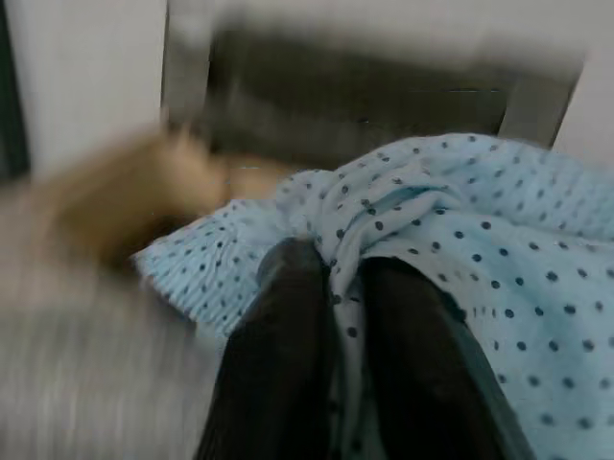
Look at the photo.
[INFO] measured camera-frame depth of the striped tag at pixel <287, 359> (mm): no striped tag in this image
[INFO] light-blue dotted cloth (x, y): <460, 241>
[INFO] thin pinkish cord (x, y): not in this picture
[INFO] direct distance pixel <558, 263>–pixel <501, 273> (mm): 15
